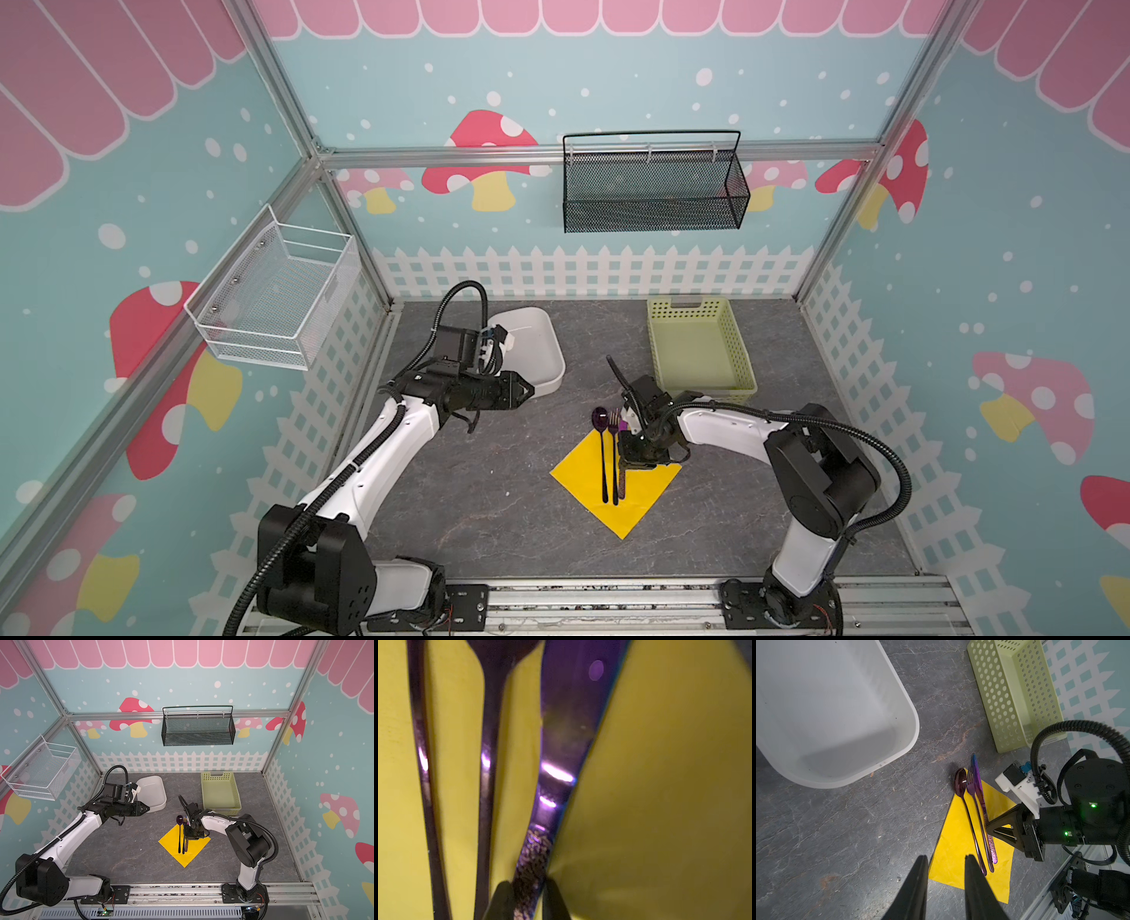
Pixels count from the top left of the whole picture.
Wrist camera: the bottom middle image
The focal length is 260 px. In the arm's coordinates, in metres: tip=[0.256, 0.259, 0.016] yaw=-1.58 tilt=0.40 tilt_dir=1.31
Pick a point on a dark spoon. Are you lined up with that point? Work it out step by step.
Dark spoon: at (418, 691)
Going straight down, the gripper lands at: (526, 896)
Gap right in the picture ~ -0.035 m
Gap up in the picture ~ 0.069 m
Picture right, in the arm's axes = (cos(yaw), sin(yaw)) = (cos(-1.58), sin(-1.58)) = (-0.009, -1.000)
Picture up, in the arm's axes = (-sin(yaw), cos(yaw)) = (1.000, -0.009)
Move = gap right * picture right + gap up * picture up = -0.035 * (-0.009, -1.000) + 0.069 * (1.000, -0.009) = (0.069, 0.034) m
Goal = tip + move = (0.256, 0.259) + (0.069, 0.034) = (0.325, 0.293) m
Distance to move = sqrt(0.069**2 + 0.034**2) = 0.077 m
Lined up (within 0.02 m)? 0.077 >= 0.02, so no
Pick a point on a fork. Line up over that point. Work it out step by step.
Fork: at (493, 671)
Going straight down, the gripper lands at: (526, 896)
Gap right in the picture ~ -0.009 m
Gap up in the picture ~ 0.075 m
Picture right, in the arm's axes = (cos(yaw), sin(yaw)) = (cos(-1.58), sin(-1.58)) = (-0.009, -1.000)
Picture up, in the arm's axes = (-sin(yaw), cos(yaw)) = (1.000, -0.009)
Move = gap right * picture right + gap up * picture up = -0.009 * (-0.009, -1.000) + 0.075 * (1.000, -0.009) = (0.075, 0.008) m
Goal = tip + move = (0.256, 0.259) + (0.075, 0.008) = (0.331, 0.267) m
Distance to move = sqrt(0.075**2 + 0.008**2) = 0.075 m
Lined up before the move (within 0.02 m)? 0.075 >= 0.02, so no
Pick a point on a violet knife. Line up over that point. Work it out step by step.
Violet knife: at (581, 671)
Going straight down, the gripper lands at: (526, 896)
Gap right in the picture ~ 0.014 m
Gap up in the picture ~ 0.075 m
Picture right, in the arm's axes = (cos(yaw), sin(yaw)) = (cos(-1.58), sin(-1.58)) = (-0.009, -1.000)
Picture up, in the arm's axes = (-sin(yaw), cos(yaw)) = (1.000, -0.009)
Move = gap right * picture right + gap up * picture up = 0.014 * (-0.009, -1.000) + 0.075 * (1.000, -0.009) = (0.075, -0.015) m
Goal = tip + move = (0.256, 0.259) + (0.075, -0.015) = (0.331, 0.244) m
Distance to move = sqrt(0.075**2 + (-0.015)**2) = 0.076 m
Lined up before the move (within 0.02 m)? 0.076 >= 0.02, so no
